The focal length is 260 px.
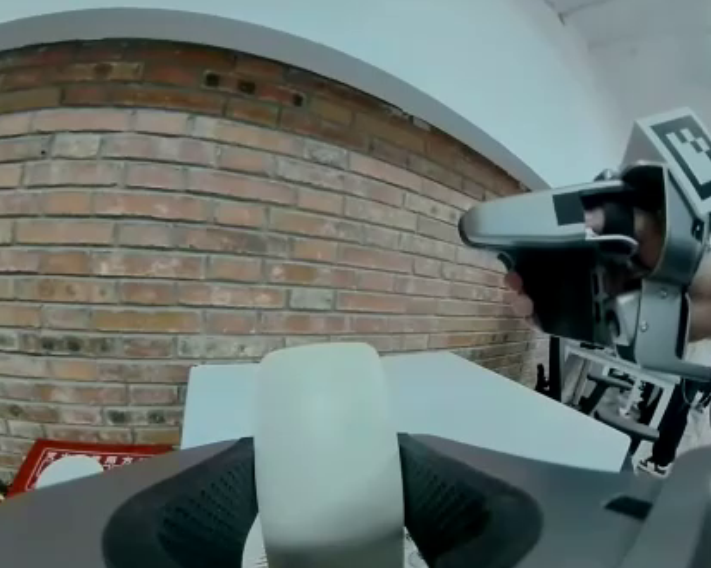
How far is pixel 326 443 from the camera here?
71mm

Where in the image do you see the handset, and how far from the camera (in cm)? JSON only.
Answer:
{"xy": [321, 508], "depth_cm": 6.3}

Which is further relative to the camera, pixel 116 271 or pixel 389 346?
pixel 389 346

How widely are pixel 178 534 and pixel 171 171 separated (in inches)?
22.77

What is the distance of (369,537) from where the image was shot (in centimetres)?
6.3

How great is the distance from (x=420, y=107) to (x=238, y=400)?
30.53 inches

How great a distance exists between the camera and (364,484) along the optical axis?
0.223 feet

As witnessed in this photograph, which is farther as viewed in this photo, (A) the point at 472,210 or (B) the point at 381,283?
(B) the point at 381,283

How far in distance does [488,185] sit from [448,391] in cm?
74.1

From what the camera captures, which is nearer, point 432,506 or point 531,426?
point 432,506

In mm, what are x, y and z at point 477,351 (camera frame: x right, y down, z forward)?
(498, 265, 996)

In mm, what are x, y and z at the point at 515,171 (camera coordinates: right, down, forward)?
(578, -410, 855)

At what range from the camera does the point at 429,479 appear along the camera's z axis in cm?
6.6

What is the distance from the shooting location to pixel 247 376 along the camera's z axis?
0.489m

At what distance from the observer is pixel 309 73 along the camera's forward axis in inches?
21.07

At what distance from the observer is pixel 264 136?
0.509 m

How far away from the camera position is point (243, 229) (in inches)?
20.18

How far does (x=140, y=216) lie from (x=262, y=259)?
0.875 feet
